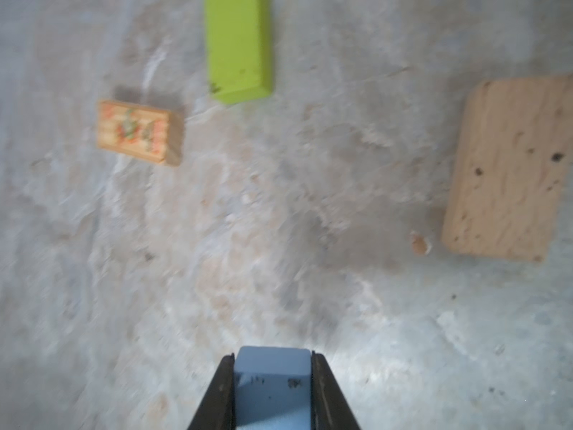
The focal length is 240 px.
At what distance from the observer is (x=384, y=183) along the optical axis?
120mm

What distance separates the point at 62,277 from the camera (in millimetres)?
214

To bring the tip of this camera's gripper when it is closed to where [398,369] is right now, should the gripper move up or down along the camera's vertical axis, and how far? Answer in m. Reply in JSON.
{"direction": "down", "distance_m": 0.019}

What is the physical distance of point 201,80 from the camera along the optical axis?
14.7 centimetres

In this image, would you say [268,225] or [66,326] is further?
[66,326]

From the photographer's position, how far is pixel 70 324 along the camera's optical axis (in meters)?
0.218

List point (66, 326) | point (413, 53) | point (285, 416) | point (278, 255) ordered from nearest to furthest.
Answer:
point (285, 416)
point (413, 53)
point (278, 255)
point (66, 326)

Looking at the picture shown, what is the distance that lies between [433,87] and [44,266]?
0.335m

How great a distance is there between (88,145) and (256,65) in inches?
6.11

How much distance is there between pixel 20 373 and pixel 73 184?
25.9 centimetres

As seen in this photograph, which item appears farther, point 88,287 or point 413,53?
point 88,287

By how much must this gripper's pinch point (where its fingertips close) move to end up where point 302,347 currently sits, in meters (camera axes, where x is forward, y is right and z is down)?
(0.050, 0.015, 0.017)

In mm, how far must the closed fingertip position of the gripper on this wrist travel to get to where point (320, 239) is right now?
65

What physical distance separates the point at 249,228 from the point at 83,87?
167 millimetres

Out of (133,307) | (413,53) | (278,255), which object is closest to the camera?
(413,53)

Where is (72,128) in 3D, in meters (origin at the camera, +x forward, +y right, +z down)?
(0.188, -0.171, -0.064)

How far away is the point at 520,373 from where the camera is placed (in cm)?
10.8

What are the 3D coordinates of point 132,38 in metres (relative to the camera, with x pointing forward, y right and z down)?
(0.160, -0.101, -0.107)

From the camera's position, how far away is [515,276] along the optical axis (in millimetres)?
106

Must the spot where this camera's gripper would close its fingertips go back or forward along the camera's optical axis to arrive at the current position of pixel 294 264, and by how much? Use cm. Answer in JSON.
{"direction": "forward", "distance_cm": 4.7}

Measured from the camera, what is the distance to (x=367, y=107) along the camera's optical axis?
11.9 centimetres

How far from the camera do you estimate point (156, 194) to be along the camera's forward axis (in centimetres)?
16.7

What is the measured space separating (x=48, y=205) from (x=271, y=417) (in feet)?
0.856

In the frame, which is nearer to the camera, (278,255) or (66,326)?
(278,255)

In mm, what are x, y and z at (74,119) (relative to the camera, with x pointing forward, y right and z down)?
(187, -168, -70)

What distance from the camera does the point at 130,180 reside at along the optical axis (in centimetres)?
17.3

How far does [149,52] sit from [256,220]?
0.123 m
